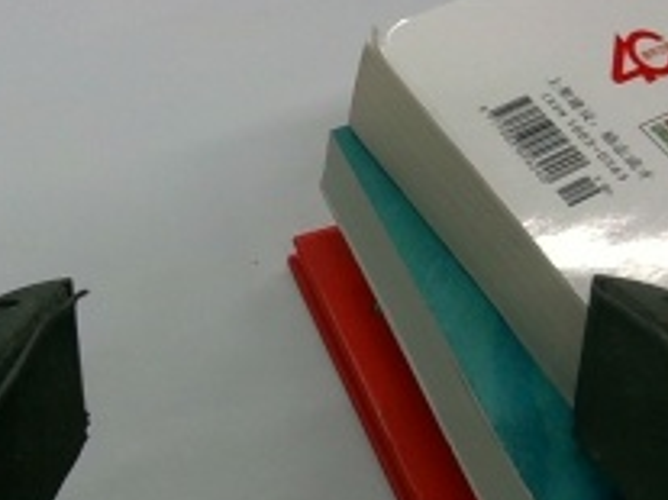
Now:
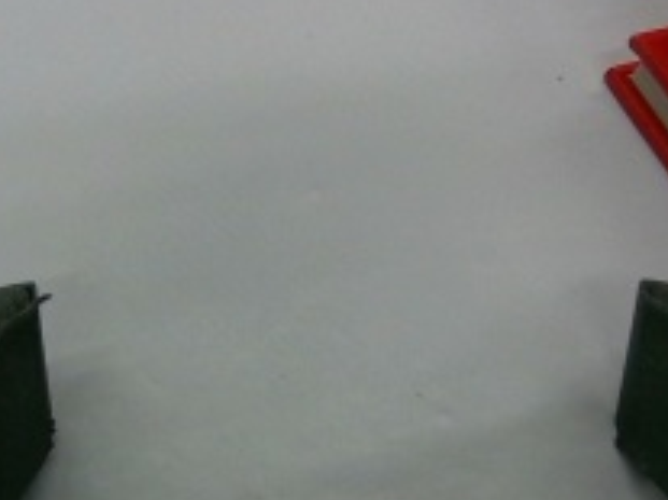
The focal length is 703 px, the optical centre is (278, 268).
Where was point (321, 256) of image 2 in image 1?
hidden
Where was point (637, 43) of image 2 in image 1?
[297, 242]
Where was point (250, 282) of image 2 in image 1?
hidden
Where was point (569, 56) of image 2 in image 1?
[266, 243]
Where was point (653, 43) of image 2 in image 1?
[304, 244]
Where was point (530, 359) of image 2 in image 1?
[198, 490]
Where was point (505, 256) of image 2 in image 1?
[192, 410]
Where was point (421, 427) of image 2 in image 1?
out of view
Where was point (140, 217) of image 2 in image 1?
out of view
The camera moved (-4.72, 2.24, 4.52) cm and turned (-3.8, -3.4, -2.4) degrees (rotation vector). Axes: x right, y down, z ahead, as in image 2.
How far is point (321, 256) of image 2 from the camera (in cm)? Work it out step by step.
Same point in image 1: hidden, so can't triangulate
Depth by eye ≈ 11.3 cm
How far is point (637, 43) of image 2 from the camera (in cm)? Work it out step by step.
Same point in image 1: (297, 242)
Lens distortion: small
With the camera's turn undone = (297, 242) rotated by (3.8, 3.4, 2.4) degrees = (341, 197)
Shift in x = 341 - 637 = -296 px
Pixels from centre = 341 - 278 = 63 px
Depth = (focal length · move right - pixels from centre · move ahead) / shift = (703 · (-4.72) - 63 · 4.52) / (-296) = (-3318.16 - 284.76) / (-296) = -3602.92 / (-296) = 12.2 cm
